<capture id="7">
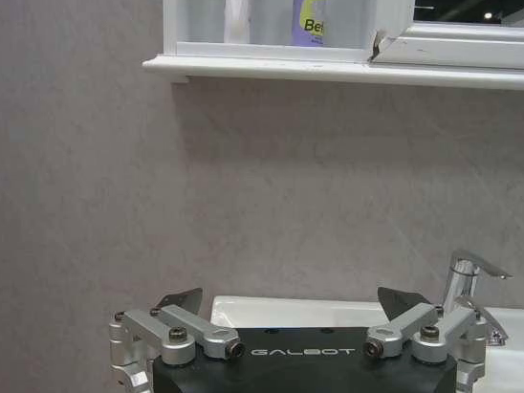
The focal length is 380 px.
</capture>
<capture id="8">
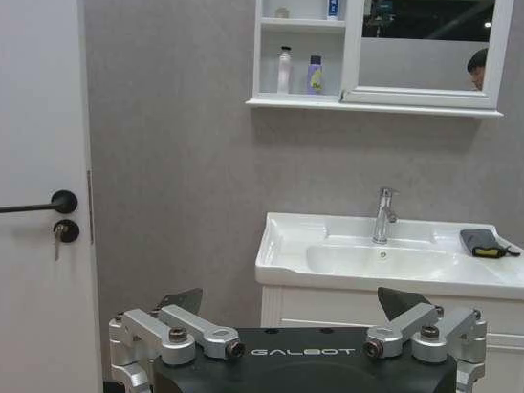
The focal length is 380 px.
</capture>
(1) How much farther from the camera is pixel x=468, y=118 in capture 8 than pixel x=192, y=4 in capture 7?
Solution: 665 mm
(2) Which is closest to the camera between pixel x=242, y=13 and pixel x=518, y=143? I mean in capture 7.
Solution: pixel x=242, y=13
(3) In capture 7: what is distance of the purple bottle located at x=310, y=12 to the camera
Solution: 497 mm
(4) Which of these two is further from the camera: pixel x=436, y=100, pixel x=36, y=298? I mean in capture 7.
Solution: pixel x=36, y=298
